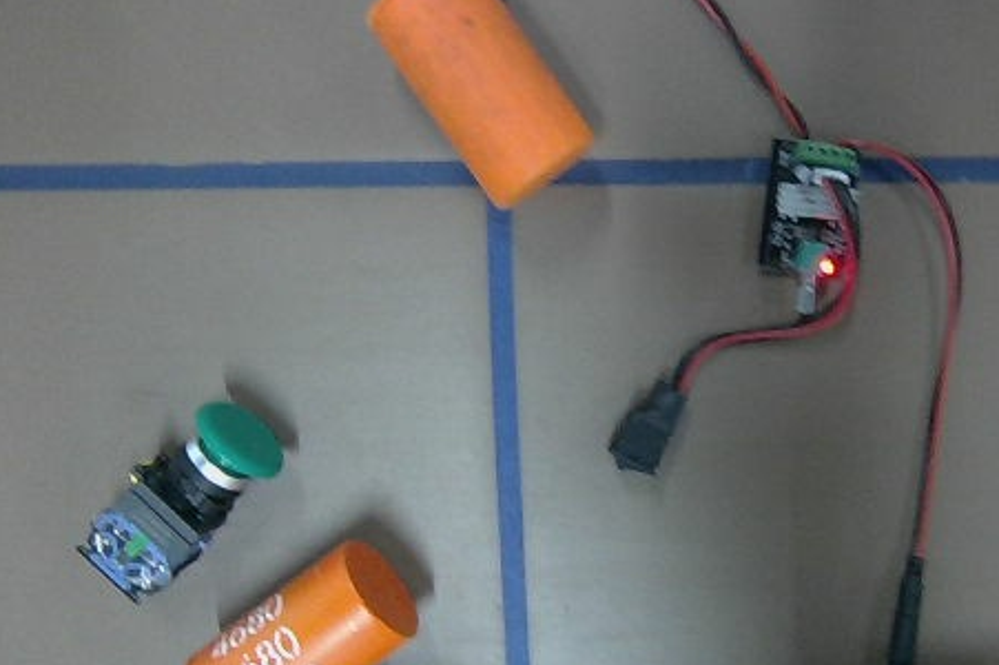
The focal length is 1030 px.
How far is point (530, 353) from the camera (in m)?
0.419
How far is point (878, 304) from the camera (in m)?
0.418
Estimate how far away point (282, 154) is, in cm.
40.7
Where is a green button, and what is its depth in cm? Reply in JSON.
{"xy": [238, 440], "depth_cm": 39.5}
